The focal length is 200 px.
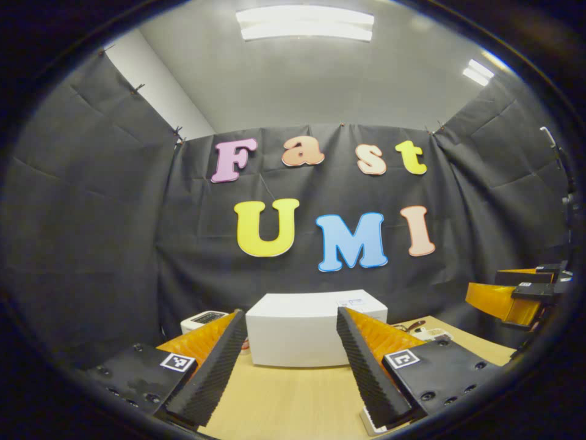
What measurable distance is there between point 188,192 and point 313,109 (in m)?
2.172

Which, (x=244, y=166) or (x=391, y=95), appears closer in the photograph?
(x=244, y=166)

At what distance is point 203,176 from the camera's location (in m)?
1.165

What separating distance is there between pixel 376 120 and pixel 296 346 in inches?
123.01

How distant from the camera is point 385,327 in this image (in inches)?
3.89

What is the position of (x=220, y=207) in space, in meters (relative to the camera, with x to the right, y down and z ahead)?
(-0.422, -0.084, 1.082)

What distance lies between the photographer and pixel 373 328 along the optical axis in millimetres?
101

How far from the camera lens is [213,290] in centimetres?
92.0

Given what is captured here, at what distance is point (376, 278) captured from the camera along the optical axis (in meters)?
0.905

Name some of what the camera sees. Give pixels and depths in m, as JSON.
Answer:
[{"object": "microwave oven", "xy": [299, 330], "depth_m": 0.515}]

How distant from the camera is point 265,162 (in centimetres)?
118.2

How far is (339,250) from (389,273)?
312 millimetres

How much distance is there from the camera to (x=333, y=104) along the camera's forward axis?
219.1cm

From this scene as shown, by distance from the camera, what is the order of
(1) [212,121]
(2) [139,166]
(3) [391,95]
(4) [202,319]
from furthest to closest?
(1) [212,121]
(3) [391,95]
(2) [139,166]
(4) [202,319]

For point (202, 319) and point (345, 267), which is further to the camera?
point (345, 267)

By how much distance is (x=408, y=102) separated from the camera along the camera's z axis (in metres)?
1.921

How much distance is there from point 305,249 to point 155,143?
1.261m

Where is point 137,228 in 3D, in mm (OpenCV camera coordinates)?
(-858, 48, 823)
